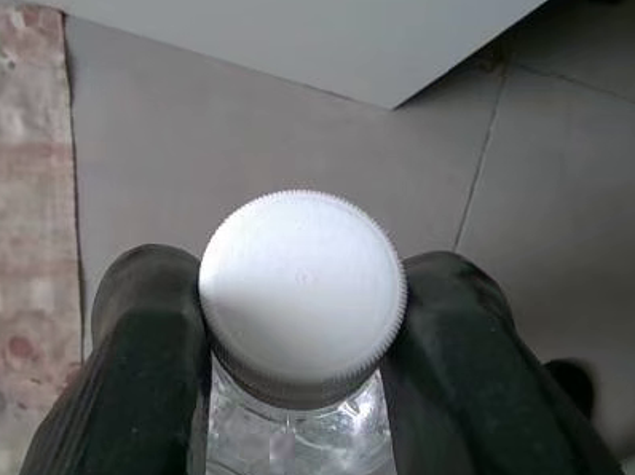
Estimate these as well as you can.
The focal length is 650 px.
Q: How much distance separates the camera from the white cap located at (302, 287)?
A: 8 cm
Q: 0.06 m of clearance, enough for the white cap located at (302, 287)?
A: yes
